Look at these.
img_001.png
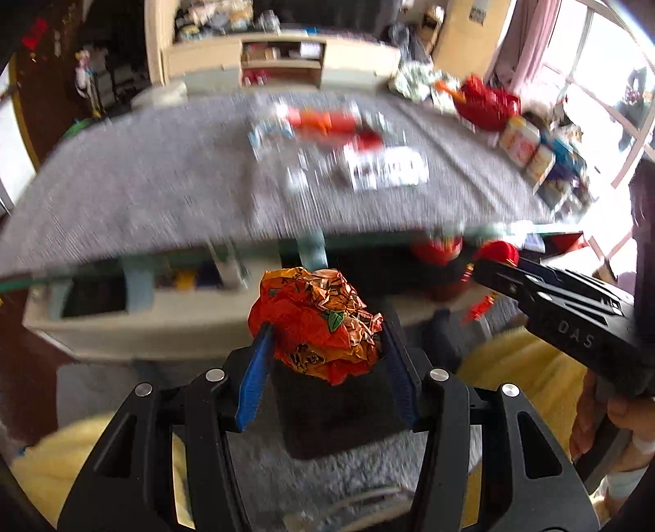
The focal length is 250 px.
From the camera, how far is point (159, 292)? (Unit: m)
0.310

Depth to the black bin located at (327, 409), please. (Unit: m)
0.266

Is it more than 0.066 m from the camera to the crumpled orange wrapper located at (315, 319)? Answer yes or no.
yes

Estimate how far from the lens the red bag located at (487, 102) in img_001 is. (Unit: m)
0.445

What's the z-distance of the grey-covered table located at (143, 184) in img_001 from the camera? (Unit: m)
0.220

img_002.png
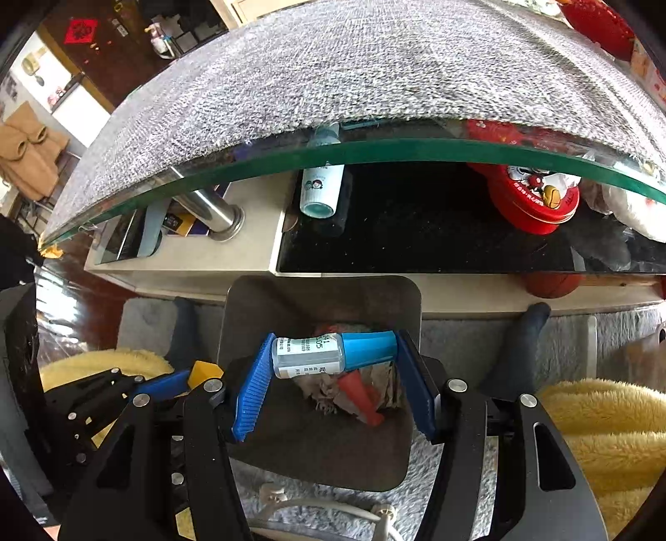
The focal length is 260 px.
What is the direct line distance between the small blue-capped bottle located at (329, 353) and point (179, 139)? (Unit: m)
0.140

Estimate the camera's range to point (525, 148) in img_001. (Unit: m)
0.403

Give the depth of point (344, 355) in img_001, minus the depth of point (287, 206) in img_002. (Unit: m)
-0.188

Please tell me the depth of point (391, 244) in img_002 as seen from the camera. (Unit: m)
0.244

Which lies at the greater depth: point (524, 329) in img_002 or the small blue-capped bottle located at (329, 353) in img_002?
point (524, 329) in img_002

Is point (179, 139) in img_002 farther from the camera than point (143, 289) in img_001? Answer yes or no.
no

